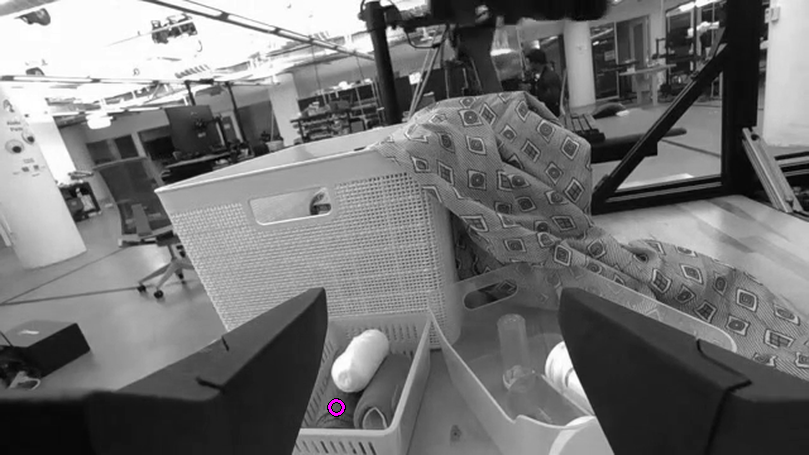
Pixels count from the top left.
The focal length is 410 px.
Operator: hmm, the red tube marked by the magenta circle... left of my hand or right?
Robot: left
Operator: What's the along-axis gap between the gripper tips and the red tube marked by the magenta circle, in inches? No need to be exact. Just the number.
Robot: 6
